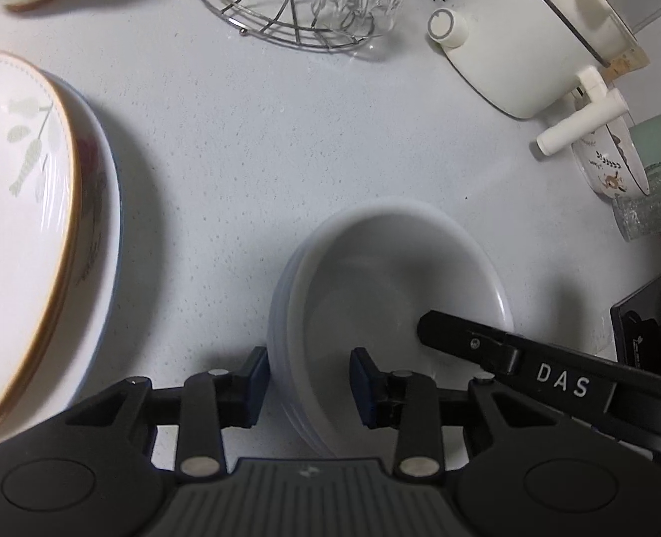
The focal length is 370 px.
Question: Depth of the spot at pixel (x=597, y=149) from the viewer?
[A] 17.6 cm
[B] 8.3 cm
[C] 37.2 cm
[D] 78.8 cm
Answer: C

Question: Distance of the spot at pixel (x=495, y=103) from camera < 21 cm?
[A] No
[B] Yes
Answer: A

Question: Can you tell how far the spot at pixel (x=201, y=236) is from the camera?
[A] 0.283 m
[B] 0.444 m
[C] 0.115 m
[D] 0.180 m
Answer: D

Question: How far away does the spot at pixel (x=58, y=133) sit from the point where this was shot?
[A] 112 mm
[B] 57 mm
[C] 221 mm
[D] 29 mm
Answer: A

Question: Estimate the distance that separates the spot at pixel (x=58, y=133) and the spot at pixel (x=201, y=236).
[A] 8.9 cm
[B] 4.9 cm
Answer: A

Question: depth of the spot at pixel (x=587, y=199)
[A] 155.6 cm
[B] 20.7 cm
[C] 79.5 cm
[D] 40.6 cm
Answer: D

